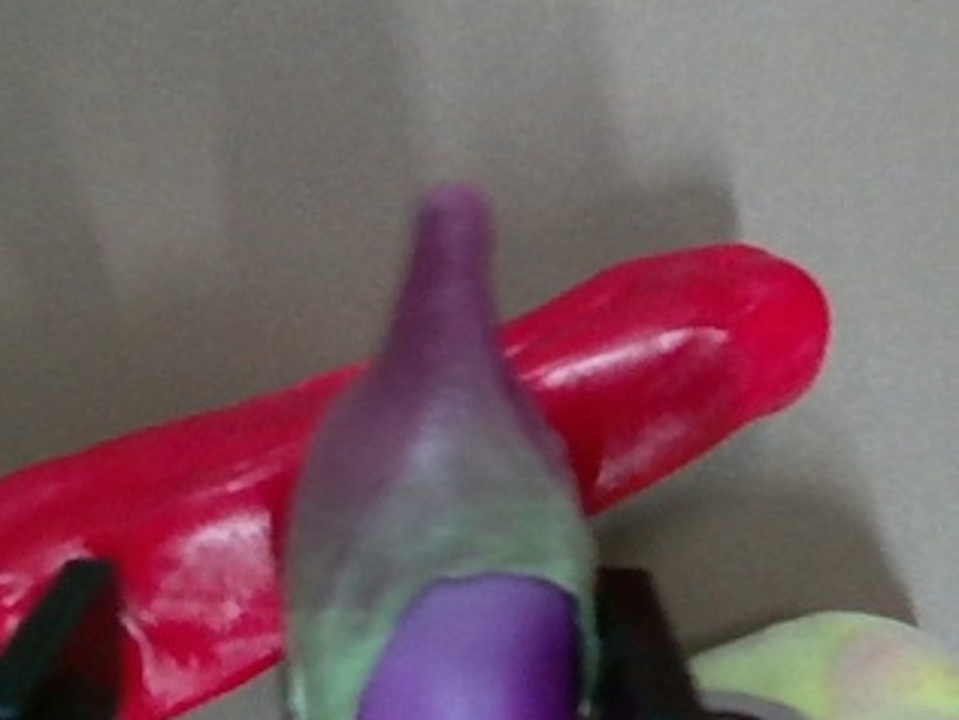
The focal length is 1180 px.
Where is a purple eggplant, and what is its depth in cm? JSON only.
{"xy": [437, 540], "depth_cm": 12.5}
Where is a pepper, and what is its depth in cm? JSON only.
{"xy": [667, 352], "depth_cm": 15.3}
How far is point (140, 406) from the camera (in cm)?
19.5
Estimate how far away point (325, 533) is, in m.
0.13
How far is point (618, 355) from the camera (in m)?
0.15
